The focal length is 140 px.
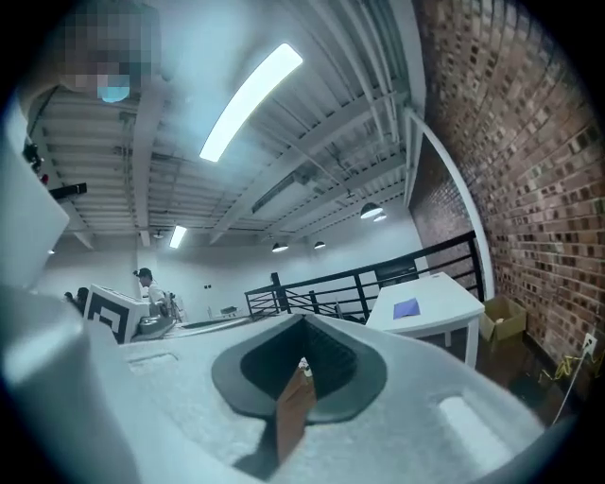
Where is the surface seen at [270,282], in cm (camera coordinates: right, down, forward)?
(-125.2, 156.8, 532.9)

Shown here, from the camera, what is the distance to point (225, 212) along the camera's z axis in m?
3.262

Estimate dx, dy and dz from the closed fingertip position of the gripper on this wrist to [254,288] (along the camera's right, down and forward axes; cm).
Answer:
(-171.5, 162.5, 469.0)

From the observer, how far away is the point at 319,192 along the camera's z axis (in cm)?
365.8

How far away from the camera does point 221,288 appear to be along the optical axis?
13.176 feet

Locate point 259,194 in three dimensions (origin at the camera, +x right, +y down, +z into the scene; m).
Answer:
(-0.821, -0.889, 2.547)

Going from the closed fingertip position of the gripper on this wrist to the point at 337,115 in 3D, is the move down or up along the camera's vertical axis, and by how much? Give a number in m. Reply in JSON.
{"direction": "up", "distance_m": 1.727}

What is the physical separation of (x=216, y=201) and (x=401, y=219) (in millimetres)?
6543

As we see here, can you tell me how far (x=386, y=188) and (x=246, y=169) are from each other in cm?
457.1

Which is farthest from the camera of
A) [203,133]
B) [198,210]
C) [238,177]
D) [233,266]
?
[233,266]

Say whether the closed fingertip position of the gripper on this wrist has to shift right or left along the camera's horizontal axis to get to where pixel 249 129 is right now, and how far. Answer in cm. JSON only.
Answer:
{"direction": "left", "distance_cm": 69.2}

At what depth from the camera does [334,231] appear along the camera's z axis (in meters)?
6.840

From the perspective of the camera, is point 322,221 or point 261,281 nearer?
point 261,281

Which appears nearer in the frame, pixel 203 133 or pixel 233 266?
pixel 203 133

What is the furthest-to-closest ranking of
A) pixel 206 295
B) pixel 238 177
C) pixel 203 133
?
pixel 206 295, pixel 238 177, pixel 203 133

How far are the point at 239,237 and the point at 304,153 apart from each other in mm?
4116

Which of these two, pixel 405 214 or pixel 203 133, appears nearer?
pixel 203 133

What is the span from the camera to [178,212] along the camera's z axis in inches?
99.01

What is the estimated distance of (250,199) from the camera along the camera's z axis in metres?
2.647

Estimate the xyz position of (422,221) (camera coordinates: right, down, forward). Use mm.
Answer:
(3894, -654, 3877)

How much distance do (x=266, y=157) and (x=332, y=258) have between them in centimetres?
565.4

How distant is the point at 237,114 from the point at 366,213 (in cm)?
276.3

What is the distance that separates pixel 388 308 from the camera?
816mm

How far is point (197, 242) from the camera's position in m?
3.793

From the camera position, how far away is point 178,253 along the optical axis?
335.2 cm

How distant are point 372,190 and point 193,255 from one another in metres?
6.107

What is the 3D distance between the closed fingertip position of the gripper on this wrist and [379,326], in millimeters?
797
